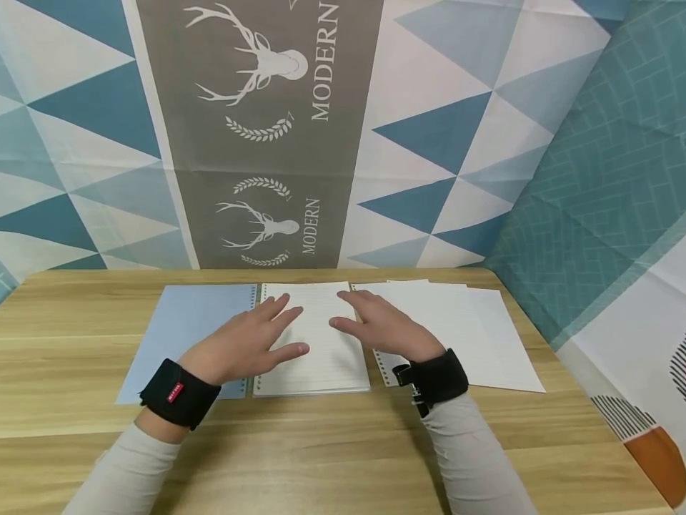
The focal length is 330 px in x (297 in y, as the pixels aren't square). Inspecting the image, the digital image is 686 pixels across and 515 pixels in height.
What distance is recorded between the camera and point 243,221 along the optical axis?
622 mm

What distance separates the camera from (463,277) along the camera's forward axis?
759mm

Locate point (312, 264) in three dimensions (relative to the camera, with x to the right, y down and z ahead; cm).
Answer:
(-6.8, 1.6, 73.3)

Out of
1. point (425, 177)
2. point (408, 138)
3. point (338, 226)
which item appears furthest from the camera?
point (338, 226)

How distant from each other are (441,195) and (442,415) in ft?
1.364

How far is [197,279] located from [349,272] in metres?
0.323

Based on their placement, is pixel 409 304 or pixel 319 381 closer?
pixel 319 381

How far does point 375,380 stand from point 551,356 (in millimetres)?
330

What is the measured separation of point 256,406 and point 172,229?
0.384 metres

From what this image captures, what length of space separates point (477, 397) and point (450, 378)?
0.629 ft

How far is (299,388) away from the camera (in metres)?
0.505

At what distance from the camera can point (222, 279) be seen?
684 mm

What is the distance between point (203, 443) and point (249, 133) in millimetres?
493

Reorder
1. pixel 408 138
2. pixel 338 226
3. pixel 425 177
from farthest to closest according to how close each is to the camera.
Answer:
pixel 338 226 → pixel 425 177 → pixel 408 138

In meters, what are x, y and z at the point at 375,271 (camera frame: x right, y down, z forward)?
(0.072, 0.036, 0.750)

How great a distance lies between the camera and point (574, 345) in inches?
23.08

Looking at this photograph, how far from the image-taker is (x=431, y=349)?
41.0 centimetres

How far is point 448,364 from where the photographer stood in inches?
15.93

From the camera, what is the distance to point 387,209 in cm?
63.8

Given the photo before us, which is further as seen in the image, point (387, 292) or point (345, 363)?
point (387, 292)

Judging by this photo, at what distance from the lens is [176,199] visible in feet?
1.869

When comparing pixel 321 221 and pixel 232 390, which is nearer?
pixel 232 390

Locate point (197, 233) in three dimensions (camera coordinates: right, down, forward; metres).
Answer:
(-0.283, -0.051, 0.627)
